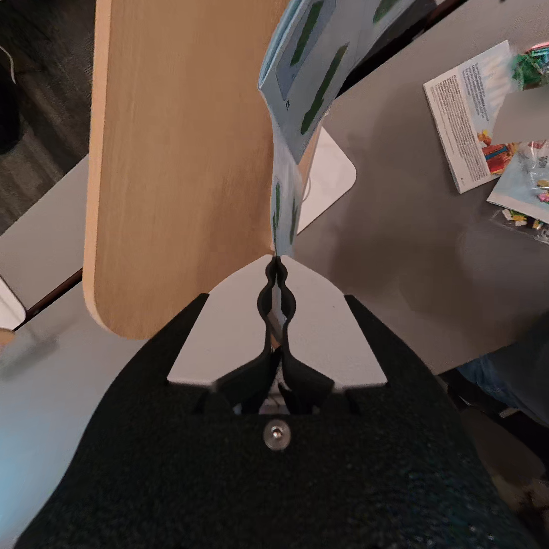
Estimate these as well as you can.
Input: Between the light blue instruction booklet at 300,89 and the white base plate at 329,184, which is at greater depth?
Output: the white base plate
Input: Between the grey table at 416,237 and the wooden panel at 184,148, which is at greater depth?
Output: the grey table
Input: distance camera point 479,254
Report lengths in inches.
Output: 17.1 in
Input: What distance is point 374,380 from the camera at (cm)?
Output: 6.4 cm
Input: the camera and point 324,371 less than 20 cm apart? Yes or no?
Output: yes
